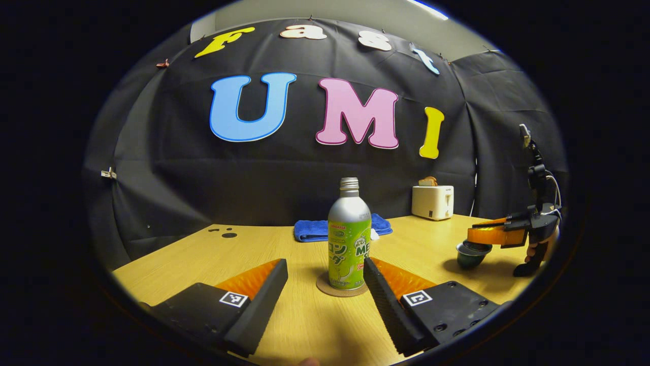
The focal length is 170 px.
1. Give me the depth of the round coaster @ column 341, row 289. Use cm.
20.7cm.
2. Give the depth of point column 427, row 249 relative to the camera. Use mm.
335mm.
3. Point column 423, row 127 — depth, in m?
0.644m.
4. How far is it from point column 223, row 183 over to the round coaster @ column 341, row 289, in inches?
20.5in.
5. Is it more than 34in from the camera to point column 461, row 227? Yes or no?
No.
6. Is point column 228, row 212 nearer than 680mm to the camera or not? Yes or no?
Yes.
